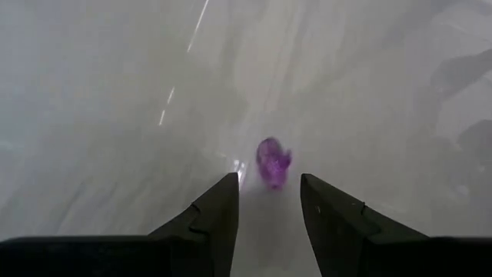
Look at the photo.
Euclidean distance to the purple trinket from fingertips - 18 mm.
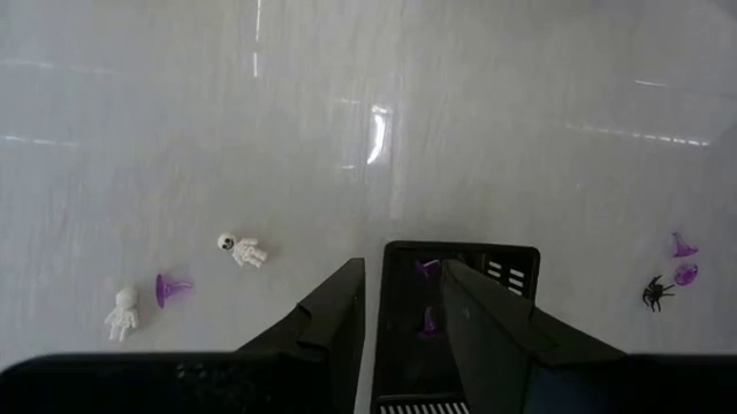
Euclidean distance to the purple cone at (171, 286) from fingertips - 219 mm.
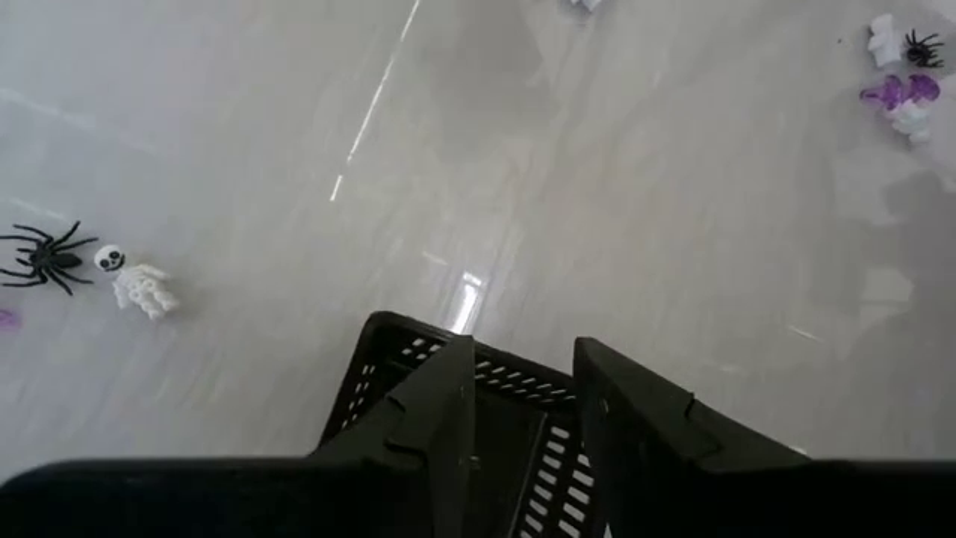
Euclidean distance to the black plastic spider at (42, 256) from fingertips - 207 mm.
